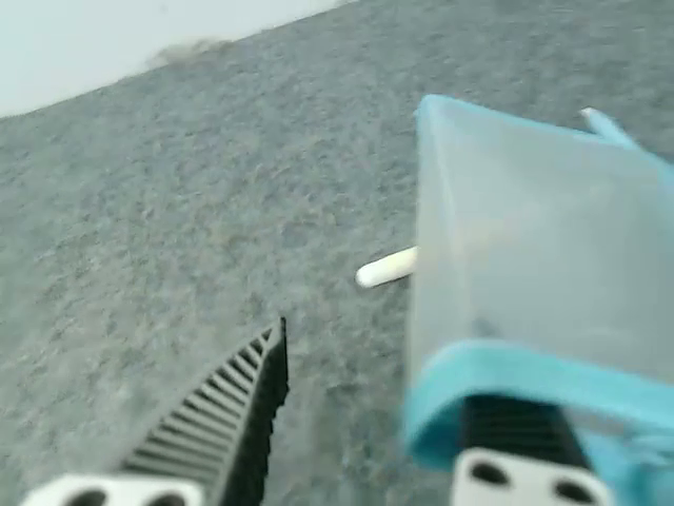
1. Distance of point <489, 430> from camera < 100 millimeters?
yep
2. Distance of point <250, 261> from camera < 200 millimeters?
nope
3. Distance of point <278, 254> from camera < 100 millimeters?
nope
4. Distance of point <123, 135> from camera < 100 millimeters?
nope
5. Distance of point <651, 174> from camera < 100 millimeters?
nope
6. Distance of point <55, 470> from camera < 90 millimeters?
nope
